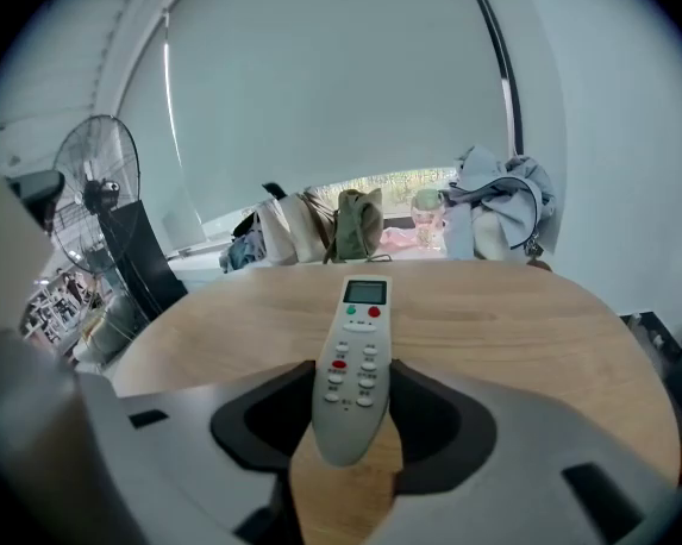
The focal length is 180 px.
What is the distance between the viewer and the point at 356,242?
53.5 cm

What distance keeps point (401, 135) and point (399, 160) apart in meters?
0.092

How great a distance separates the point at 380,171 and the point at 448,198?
0.896ft

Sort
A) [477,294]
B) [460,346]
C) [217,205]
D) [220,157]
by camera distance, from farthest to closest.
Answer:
[217,205] > [220,157] > [477,294] > [460,346]

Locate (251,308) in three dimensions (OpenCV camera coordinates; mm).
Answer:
(-179, 72, 336)

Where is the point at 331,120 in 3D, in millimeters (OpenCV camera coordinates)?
(-43, -581, 565)

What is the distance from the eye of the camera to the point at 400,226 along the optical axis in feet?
2.461

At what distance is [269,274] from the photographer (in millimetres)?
471

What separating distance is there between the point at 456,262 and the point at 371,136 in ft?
1.820

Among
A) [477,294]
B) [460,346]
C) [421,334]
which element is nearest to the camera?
[460,346]

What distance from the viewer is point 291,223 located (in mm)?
571

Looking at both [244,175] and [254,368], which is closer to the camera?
[254,368]

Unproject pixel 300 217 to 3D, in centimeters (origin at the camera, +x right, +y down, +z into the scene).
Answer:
(-13.2, -17.9, 56.1)

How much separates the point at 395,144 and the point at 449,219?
0.347m

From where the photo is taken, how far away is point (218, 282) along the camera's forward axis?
51.5 centimetres

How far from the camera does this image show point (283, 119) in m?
0.604

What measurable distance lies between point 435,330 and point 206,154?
4.328ft

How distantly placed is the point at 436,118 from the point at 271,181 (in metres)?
0.735

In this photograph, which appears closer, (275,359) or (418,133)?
(275,359)

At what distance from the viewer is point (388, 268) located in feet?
1.168

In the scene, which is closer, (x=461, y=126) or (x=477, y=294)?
(x=477, y=294)

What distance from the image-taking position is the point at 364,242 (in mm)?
527

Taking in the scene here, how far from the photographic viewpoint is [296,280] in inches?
15.81
